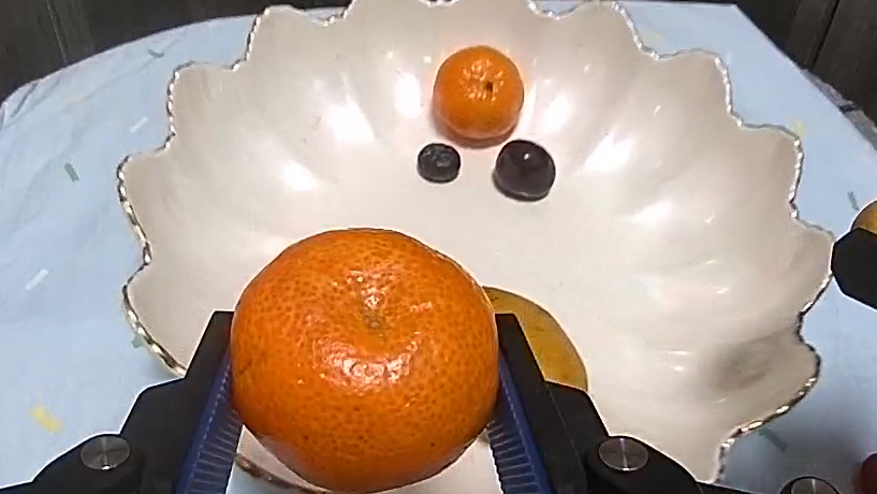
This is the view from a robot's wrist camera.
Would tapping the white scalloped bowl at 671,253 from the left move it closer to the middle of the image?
No.
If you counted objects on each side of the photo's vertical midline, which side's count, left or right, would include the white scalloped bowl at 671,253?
Right.
